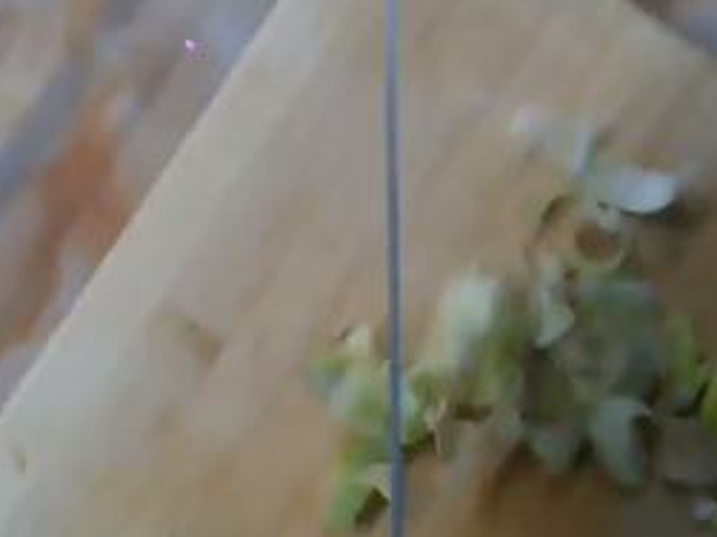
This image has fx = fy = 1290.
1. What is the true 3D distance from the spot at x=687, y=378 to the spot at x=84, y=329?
~15.2cm
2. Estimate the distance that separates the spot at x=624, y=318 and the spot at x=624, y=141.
~4.4cm
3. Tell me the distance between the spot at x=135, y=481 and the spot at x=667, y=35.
~17.4cm
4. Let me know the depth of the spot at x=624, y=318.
~31.7cm
